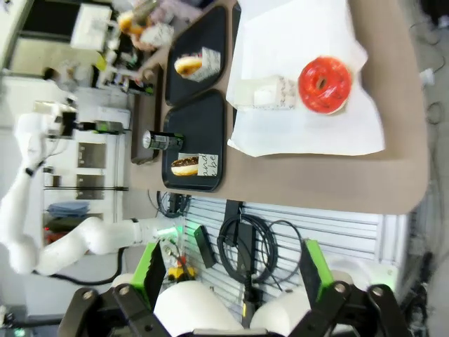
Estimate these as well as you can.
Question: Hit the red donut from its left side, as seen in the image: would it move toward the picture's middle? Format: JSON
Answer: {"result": "no"}

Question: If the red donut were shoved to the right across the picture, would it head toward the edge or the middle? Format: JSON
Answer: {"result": "the edge"}

